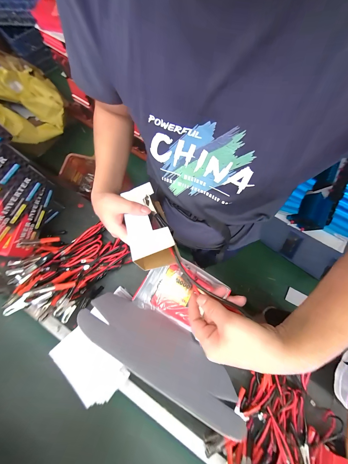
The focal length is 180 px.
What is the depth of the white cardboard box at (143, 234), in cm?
34.3
